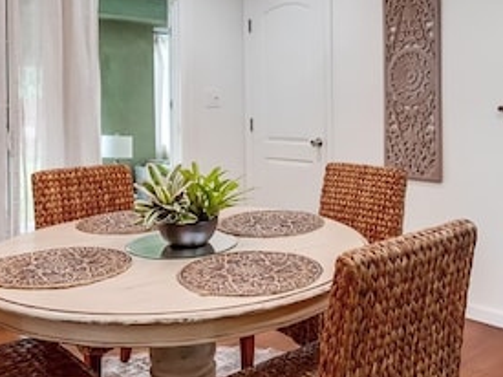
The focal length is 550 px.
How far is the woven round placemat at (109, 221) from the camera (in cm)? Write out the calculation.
Edges: (75, 226), (144, 221)
True span ≈ 24.9 cm
Span in pixels = sqrt((144 - 75)^2 + (226 - 221)^2) = 69 px
Distance = focal length * true span / span in pixels = 550 * 24.9 / 69 = 198.5 cm
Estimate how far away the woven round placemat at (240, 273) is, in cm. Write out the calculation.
Edges: (178, 273), (321, 273)
True span ≈ 37.4 cm
Span in pixels = 321 - 178 = 143 px
Distance = focal length * true span / span in pixels = 550 * 37.4 / 143 = 143.8 cm
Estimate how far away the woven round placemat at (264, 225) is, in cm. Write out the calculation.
Edges: (218, 223), (323, 223)
True span ≈ 38.2 cm
Span in pixels = 323 - 218 = 105 px
Distance = focal length * true span / span in pixels = 550 * 38.2 / 105 = 200.1 cm
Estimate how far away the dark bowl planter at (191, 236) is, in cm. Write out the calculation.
Edges: (158, 230), (217, 225)
True span ≈ 17.9 cm
Span in pixels = sqrt((217 - 158)^2 + (230 - 225)^2) = 59 px
Distance = focal length * true span / span in pixels = 550 * 17.9 / 59 = 166.9 cm
